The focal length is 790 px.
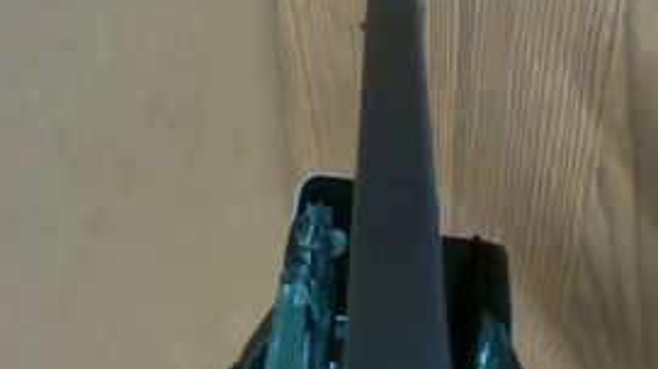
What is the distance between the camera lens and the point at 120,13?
1.501ft

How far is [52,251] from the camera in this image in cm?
50.0

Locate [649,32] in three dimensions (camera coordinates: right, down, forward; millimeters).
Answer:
(132, -62, 307)

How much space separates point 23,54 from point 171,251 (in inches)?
7.06

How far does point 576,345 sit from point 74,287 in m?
0.31

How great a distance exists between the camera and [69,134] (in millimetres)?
473

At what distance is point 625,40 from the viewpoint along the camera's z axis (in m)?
0.32

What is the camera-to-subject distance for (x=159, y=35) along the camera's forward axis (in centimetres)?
47.9

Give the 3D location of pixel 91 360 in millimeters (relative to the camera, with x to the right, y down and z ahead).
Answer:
(-157, 117, 559)

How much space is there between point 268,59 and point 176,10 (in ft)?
0.27

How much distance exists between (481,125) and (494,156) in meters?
0.02

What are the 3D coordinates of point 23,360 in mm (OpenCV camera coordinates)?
(-189, 109, 524)

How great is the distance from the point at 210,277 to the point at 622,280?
318 mm

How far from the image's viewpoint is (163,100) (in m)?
0.50

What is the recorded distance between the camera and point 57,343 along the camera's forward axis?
1.755 feet

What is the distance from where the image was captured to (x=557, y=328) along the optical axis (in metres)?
0.43

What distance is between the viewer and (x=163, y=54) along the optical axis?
1.596ft
